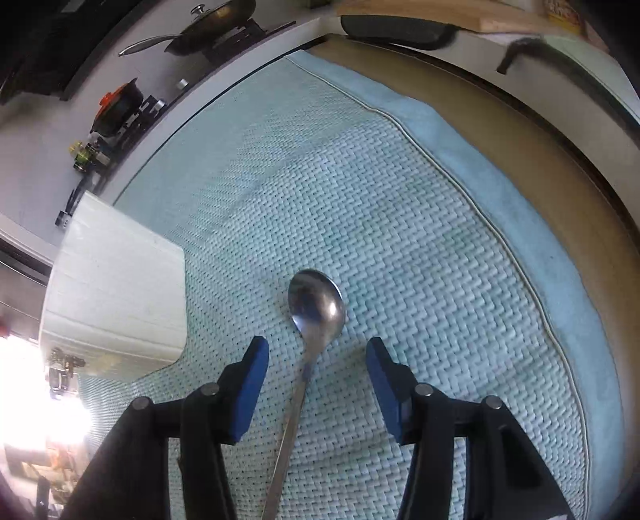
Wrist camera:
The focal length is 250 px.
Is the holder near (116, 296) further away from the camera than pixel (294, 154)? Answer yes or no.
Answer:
No
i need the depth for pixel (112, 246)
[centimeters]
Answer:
Around 14.1 centimeters.
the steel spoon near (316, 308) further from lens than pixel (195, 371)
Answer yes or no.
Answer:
No
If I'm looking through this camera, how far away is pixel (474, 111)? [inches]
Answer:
About 5.6 inches.
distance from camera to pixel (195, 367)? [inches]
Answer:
The camera is 6.7 inches from pixel (195, 367).
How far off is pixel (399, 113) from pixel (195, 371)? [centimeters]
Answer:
Roughly 26.8 centimeters in a straight line.
